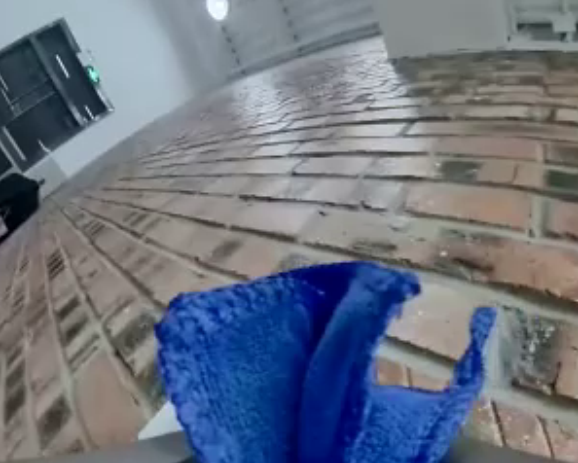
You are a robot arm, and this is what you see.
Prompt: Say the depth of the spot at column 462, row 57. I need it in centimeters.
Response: 72.7 centimeters

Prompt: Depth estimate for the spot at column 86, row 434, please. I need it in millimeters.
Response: 169 millimeters

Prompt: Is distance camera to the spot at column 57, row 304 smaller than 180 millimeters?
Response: no

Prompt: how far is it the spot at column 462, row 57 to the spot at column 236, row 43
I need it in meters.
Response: 4.713 meters

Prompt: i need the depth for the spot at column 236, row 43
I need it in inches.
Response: 175.7 inches

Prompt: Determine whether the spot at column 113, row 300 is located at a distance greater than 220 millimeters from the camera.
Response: yes

